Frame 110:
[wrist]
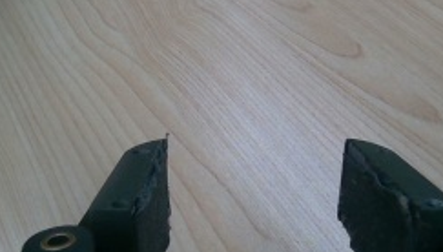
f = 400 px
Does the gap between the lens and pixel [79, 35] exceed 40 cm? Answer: no
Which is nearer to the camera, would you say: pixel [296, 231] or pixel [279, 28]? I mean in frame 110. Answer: pixel [296, 231]
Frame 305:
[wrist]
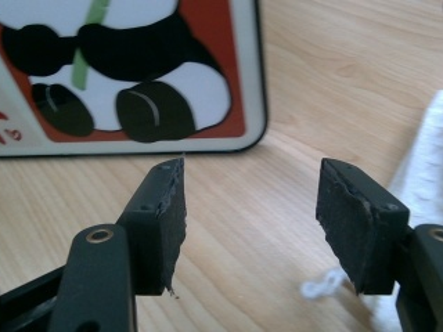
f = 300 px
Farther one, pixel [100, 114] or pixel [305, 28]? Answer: pixel [305, 28]
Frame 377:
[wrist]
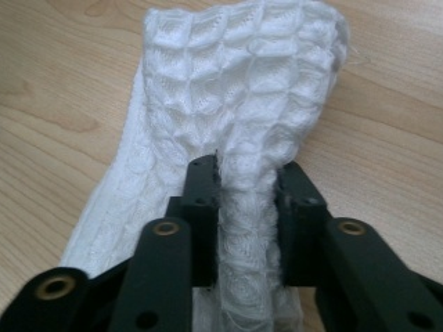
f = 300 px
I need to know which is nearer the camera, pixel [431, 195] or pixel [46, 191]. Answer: pixel [431, 195]
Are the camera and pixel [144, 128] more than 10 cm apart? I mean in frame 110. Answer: yes
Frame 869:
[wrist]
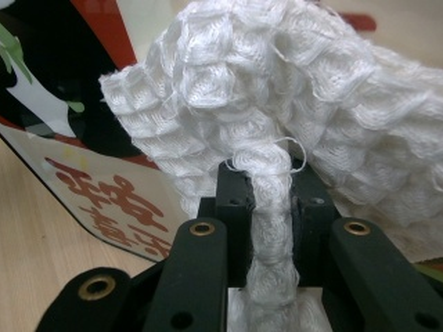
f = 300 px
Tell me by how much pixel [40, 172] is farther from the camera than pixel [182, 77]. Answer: ~15.0 cm
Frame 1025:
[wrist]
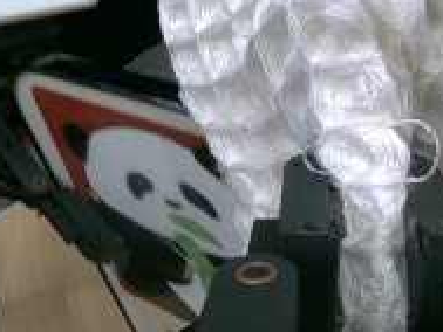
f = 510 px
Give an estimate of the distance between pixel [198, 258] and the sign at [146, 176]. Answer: ~4.5 cm
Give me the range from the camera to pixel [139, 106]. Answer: ~18.6 cm
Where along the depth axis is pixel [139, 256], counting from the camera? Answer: ~26.1 cm
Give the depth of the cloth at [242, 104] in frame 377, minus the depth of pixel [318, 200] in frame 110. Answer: -7.8 cm
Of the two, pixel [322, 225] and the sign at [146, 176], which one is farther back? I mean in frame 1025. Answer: the sign at [146, 176]
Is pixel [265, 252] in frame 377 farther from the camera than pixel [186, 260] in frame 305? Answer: no
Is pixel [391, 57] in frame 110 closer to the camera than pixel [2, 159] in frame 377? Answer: no
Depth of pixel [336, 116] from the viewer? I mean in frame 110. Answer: ~18.8 cm
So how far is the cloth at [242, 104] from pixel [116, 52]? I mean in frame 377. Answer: ~9.1 cm
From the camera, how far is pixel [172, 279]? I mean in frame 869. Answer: ~5.6 cm
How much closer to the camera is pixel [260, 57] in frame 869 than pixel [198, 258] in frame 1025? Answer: 15.3 cm
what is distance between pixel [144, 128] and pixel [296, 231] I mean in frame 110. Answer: ~9.2 cm
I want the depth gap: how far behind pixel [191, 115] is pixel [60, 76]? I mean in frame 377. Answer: ~5.3 cm
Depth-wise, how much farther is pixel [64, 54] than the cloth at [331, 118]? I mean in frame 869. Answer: ~4.5 cm
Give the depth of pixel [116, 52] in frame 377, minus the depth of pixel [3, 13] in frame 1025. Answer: -8.8 cm
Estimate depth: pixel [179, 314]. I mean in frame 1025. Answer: ~28.4 cm
